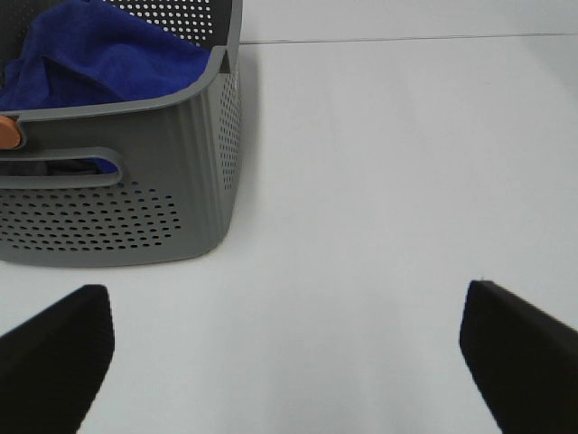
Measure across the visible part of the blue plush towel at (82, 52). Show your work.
Actual span ≈ 18.7 cm
Edges: (20, 57), (192, 44)
Span in pixels = √((192 − 20)² + (57 − 44)²) = 172 px
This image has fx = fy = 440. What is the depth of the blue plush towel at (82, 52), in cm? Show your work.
Distance = focal length × actual span / span in pixels = 440 × 18.7 / 172 = 47.8 cm
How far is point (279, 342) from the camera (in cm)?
37.2
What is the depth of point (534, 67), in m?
0.660
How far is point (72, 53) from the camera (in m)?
0.456
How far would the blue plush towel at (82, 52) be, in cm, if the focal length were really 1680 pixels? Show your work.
Distance = focal length × actual span / span in pixels = 1680 × 18.7 / 172 = 182.7 cm
